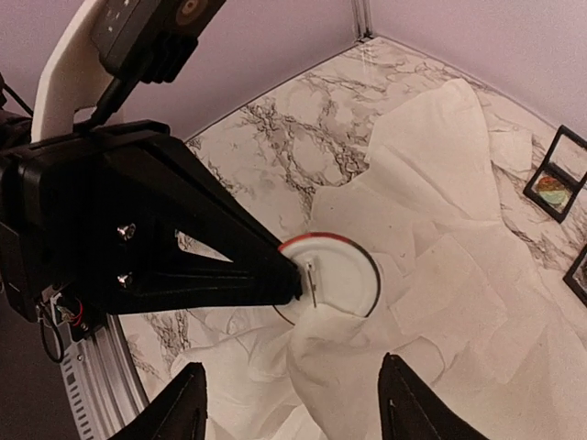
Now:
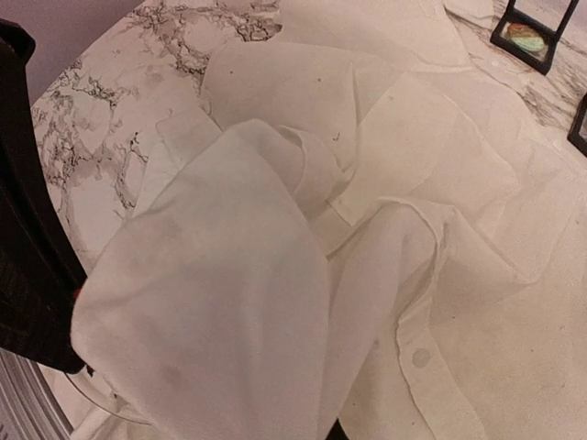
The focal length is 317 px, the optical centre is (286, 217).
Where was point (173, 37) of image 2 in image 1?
[284, 148]
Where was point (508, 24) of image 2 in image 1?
[541, 176]
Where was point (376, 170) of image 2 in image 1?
[415, 298]
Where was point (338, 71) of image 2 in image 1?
[404, 226]
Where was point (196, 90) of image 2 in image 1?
[302, 207]
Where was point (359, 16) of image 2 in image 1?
[427, 165]
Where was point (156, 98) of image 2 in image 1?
[269, 203]
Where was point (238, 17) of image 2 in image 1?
[337, 145]
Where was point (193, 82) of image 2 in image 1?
[300, 199]
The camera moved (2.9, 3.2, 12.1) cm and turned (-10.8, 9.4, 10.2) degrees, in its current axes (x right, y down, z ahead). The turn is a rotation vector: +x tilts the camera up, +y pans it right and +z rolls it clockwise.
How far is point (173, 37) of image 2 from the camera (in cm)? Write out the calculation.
Same point in image 1: (284, 148)
Lens distortion: too large to triangulate
Estimated depth ≈ 31.7 cm
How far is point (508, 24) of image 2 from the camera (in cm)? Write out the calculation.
Same point in image 1: (541, 176)
Lens distortion: too large to triangulate
Estimated depth ≈ 23.6 cm
